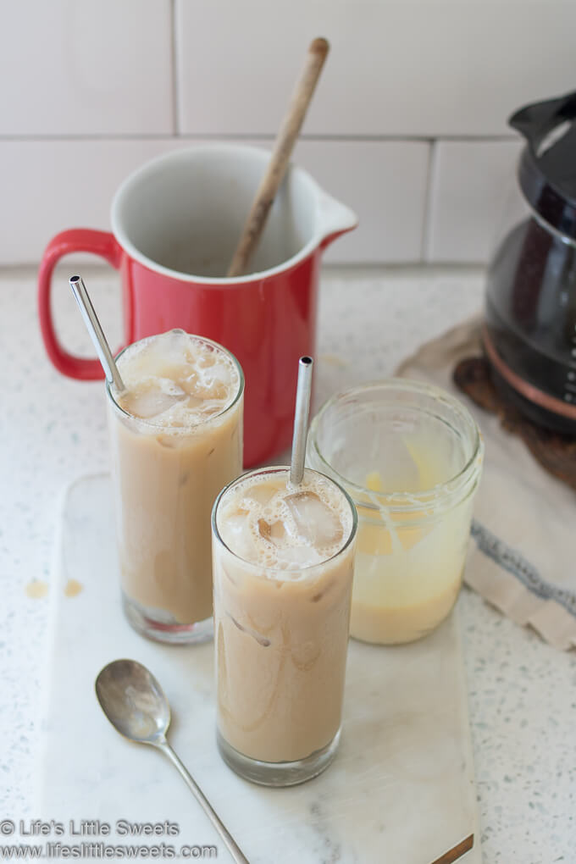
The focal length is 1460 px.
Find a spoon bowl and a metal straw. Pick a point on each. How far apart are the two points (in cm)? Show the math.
Spoon bowl: at (133, 701), depth ≈ 72.9 cm
Metal straw: at (301, 419), depth ≈ 63.3 cm
Difference in the image plane ≈ 16.3 cm
Depth difference = 72.9 - 63.3 = 9.6 cm
Distance = sqrt(difference in the image plane^2 + depth difference^2) = sqrt(16.3^2 + 9.6^2) = 18.9 cm
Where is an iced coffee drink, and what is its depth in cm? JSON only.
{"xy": [282, 621], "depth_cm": 63.7}
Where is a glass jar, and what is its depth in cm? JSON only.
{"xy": [402, 501], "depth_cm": 71.2}
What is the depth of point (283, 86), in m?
0.926
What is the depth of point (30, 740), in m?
0.726
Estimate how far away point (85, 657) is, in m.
0.750
